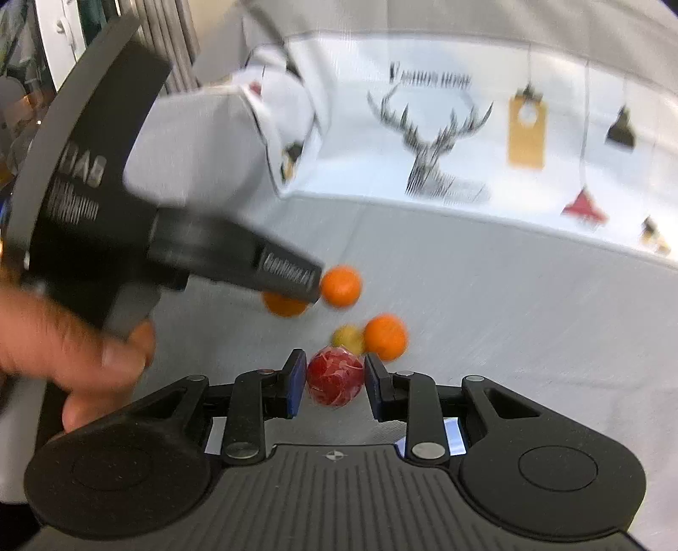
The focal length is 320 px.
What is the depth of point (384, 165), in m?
0.47
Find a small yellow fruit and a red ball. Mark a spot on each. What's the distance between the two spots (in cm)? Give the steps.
Small yellow fruit: at (349, 337), depth ≈ 25.6 cm
Red ball: at (335, 375), depth ≈ 13.2 cm
Offset in the image plane ≈ 1.2 cm
Depth offset = 25.6 − 13.2 = 12.4 cm
Straight-line distance = √(offset in the image plane² + depth offset²) = √(1.2² + 12.4²) = 12.5 cm
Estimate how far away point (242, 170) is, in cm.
36.5
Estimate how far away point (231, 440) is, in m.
0.06
